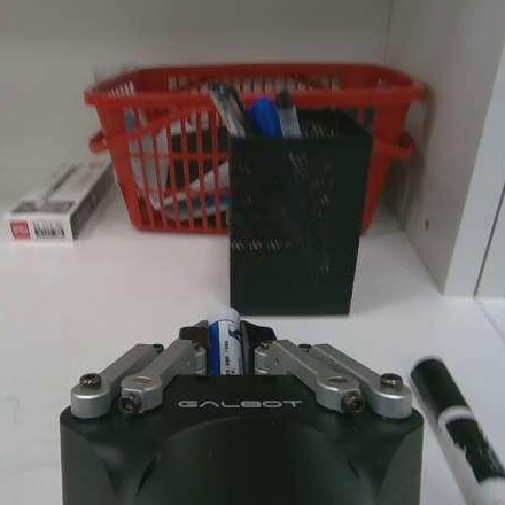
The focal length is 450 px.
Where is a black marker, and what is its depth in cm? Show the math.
Pixel: (460, 442)
Endpoints: (442, 448), (481, 427)
Apparent size = √((481 − 442)² + (448 − 427)²) = 44 px
True size ≈ 1.8 cm
Depth = focal length × true size ÷ apparent size = 450 × 1.8 ÷ 44 = 18.4 cm
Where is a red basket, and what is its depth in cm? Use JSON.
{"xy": [185, 144], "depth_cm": 32.1}
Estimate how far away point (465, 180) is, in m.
0.255
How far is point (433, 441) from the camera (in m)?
0.188
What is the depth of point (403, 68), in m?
0.380
